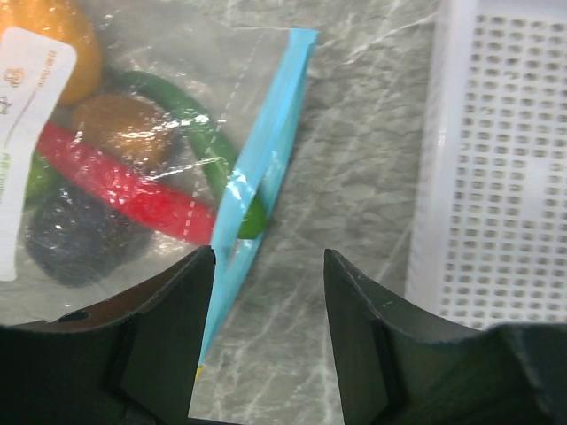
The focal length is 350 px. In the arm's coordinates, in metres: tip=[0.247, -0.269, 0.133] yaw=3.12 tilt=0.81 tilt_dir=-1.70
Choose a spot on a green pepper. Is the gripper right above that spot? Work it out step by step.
Green pepper: pixel (211, 146)
Going straight down, the gripper lands at: (259, 229)
Gap right in the image ≈ -0.036 m
Gap up in the image ≈ 0.059 m
Image right, in the arm's axes = (cos(yaw), sin(yaw)) = (cos(3.12), sin(3.12)) = (-1.000, 0.022)
Image up, in the arm's axes = (-sin(yaw), cos(yaw)) = (-0.022, -1.000)
Move = gap right × image right + gap up × image up = -0.036 × (-1.000, 0.022) + 0.059 × (-0.022, -1.000) = (0.035, -0.060) m
Goal = tip + move = (0.247, -0.269) + (0.035, -0.060) = (0.282, -0.329) m
Distance to move = √(0.035² + (-0.060)²) = 0.069 m
Lined up (within 0.02 m)? 0.069 ≥ 0.02, so no
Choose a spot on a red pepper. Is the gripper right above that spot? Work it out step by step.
Red pepper: pixel (151, 203)
Going straight down, the gripper lands at: (259, 229)
Gap right in the image ≈ -0.070 m
Gap up in the image ≈ 0.018 m
Image right, in the arm's axes = (cos(yaw), sin(yaw)) = (cos(3.12), sin(3.12)) = (-1.000, 0.022)
Image up, in the arm's axes = (-sin(yaw), cos(yaw)) = (-0.022, -1.000)
Move = gap right × image right + gap up × image up = -0.070 × (-1.000, 0.022) + 0.018 × (-0.022, -1.000) = (0.070, -0.020) m
Goal = tip + move = (0.247, -0.269) + (0.070, -0.020) = (0.317, -0.289) m
Distance to move = √(0.070² + (-0.020)²) = 0.073 m
Lined up (within 0.02 m)? 0.073 ≥ 0.02, so no
